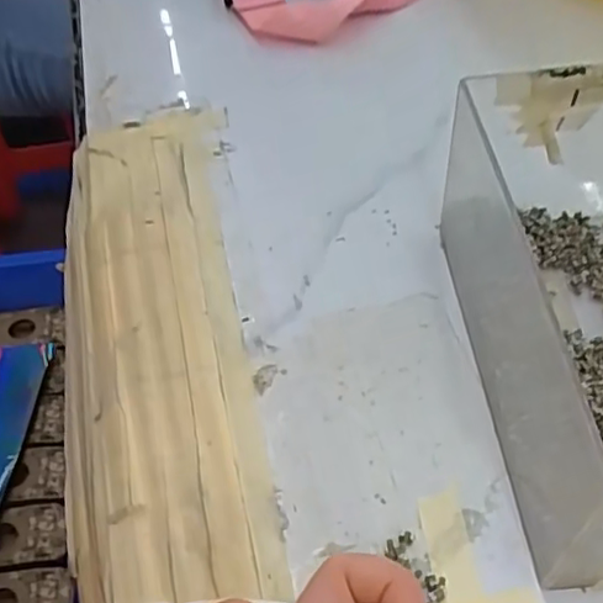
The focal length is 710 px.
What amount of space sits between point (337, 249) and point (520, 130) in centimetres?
8.8

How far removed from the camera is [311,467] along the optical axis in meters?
0.254

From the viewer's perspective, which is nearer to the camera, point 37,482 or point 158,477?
point 158,477

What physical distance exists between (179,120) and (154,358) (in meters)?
0.166

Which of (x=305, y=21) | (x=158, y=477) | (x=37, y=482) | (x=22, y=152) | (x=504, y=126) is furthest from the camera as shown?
(x=22, y=152)

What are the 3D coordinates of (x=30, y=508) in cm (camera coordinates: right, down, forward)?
(-21.8, 16.6, 53.5)

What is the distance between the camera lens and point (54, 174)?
4.670 ft

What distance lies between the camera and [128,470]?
0.246 metres

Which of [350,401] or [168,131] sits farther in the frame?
[168,131]

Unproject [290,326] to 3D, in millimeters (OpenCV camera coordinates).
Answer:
(-6, 13, 302)

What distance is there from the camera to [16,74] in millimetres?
887

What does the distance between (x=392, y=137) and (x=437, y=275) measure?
0.349 ft

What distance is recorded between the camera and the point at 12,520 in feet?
1.735

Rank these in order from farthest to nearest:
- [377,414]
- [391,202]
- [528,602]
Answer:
1. [391,202]
2. [377,414]
3. [528,602]

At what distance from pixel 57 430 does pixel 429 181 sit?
0.392 metres

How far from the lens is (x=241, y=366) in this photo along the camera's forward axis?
285 millimetres

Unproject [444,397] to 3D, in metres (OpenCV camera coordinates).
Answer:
(0.055, 0.039, 0.273)

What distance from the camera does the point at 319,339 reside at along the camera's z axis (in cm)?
29.8

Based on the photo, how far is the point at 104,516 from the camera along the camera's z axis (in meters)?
0.234

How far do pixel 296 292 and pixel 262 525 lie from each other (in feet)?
0.366

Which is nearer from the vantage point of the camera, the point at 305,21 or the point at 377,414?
the point at 377,414

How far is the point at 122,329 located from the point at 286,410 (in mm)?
77

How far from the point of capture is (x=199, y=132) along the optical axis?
1.292ft
